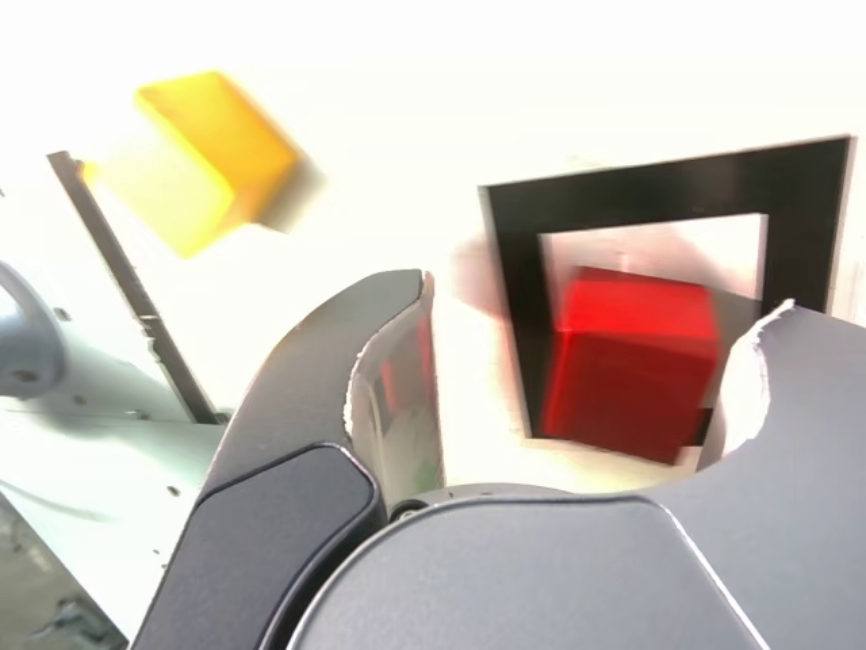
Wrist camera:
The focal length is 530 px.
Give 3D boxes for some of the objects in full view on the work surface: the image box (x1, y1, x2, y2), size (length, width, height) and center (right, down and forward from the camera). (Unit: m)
- red cube: [543, 268, 720, 464]; [0.040, 0.037, 0.042]; [0.058, 0.009, 0.161] m
- yellow cube: [85, 72, 299, 257]; [0.043, 0.037, 0.042]; [-0.075, -0.054, 0.174] m

